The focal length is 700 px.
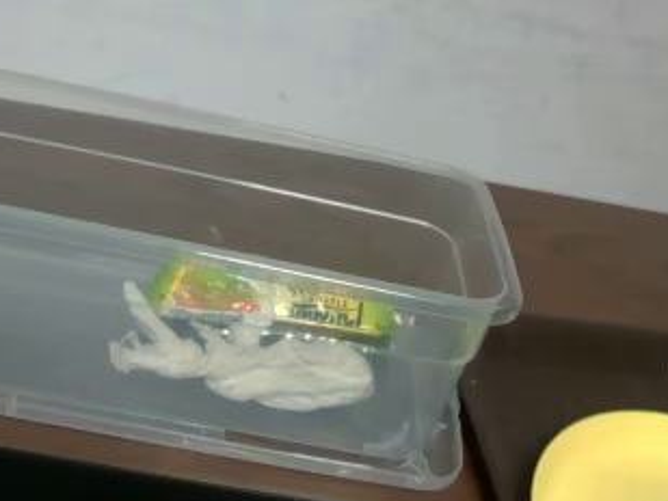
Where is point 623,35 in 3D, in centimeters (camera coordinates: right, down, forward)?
(23.1, -17.1, 57.9)

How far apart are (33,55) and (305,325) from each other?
0.406m

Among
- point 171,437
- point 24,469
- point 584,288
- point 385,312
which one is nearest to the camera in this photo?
point 24,469

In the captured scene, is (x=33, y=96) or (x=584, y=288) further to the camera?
(x=584, y=288)

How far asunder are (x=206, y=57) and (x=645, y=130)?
376 millimetres

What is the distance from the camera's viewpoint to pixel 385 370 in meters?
0.291

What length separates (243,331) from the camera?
279 millimetres

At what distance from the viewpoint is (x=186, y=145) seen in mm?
372

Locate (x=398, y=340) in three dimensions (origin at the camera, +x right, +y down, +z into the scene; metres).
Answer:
(0.025, 0.036, 0.276)

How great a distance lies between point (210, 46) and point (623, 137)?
358mm

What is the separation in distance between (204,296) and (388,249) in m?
0.146

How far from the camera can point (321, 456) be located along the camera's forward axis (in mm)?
309

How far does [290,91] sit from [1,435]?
1.236ft

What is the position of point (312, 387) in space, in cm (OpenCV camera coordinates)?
(-0.9, 5.9, 29.7)

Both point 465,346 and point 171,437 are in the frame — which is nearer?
point 465,346

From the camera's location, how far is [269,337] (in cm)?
28.1

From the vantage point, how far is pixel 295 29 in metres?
0.560

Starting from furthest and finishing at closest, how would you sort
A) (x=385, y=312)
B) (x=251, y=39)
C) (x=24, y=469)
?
1. (x=251, y=39)
2. (x=385, y=312)
3. (x=24, y=469)

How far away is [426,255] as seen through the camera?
381 mm

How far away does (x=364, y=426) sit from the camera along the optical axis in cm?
31.1

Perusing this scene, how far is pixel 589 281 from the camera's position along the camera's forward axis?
516mm

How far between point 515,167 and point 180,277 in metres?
0.433
